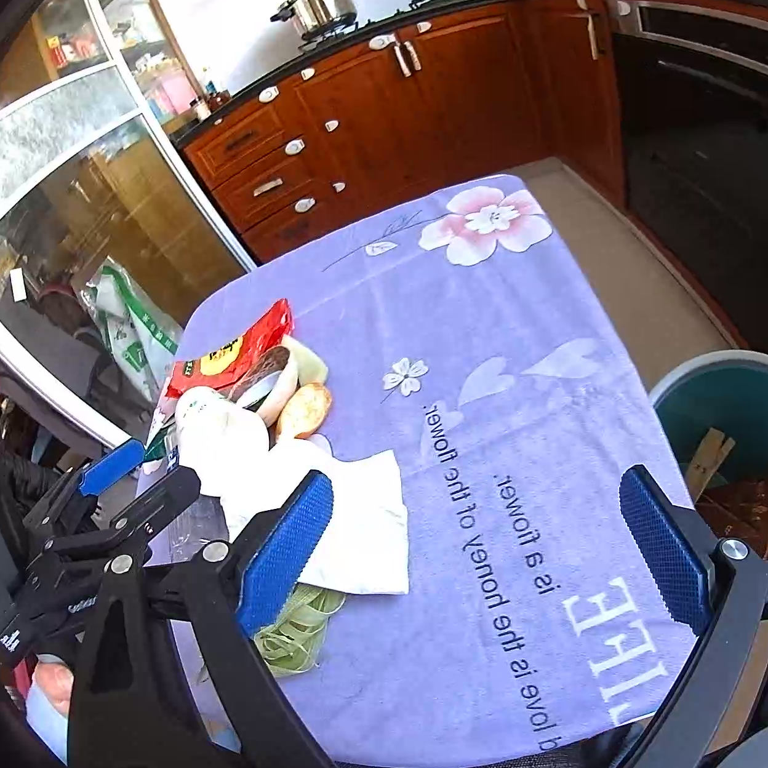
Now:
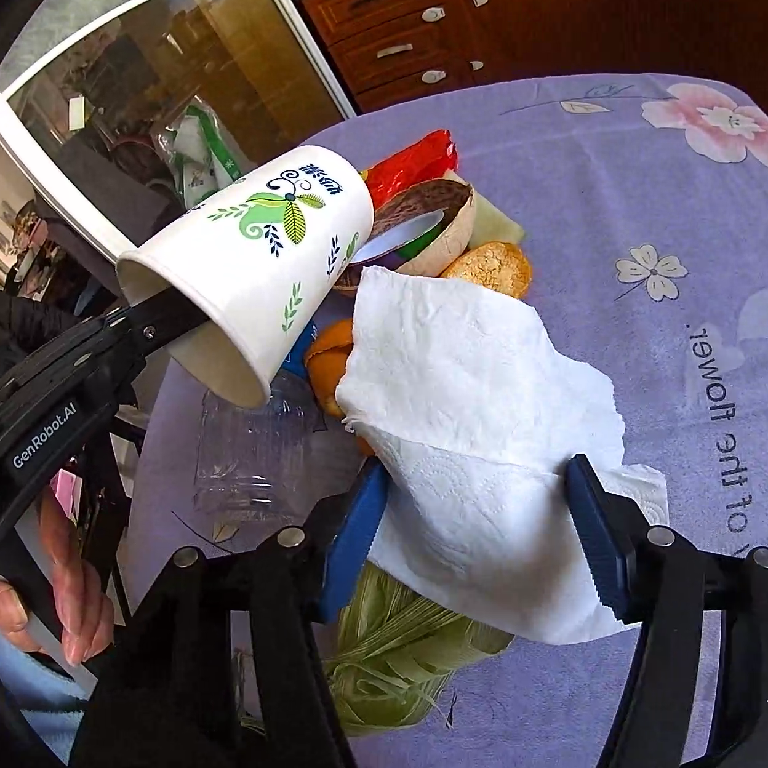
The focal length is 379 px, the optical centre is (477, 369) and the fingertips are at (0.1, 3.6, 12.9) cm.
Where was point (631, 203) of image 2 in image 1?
[397, 327]
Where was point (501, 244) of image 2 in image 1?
[313, 383]
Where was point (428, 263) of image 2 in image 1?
[267, 410]
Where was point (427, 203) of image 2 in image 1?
[278, 360]
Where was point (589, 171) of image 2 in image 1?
[373, 309]
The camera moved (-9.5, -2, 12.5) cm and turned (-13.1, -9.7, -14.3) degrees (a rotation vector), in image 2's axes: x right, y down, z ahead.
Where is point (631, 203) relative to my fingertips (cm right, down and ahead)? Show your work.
Same point in image 1: (397, 327)
Lens distortion: too large to triangulate
Estimated depth: about 21.3 cm
Right of the camera: about 9.9 cm
Down from the camera: about -10.7 cm
Offset = (right, down, depth) - fingertips = (9.9, -10.7, 21.3) - (0.1, 3.6, 12.9) = (9.8, -14.3, 8.4) cm
Between the fingers? no
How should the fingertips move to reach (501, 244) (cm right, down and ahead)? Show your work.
Same point in image 1: (313, 383)
Lens distortion: too large to triangulate
Estimated depth: about 20.1 cm
Right of the camera: about 1.4 cm
Down from the camera: about -6.9 cm
Offset = (right, down, depth) - fingertips = (1.4, -6.9, 20.1) - (0.1, 3.6, 12.9) = (1.3, -10.5, 7.2) cm
Between the fingers? no
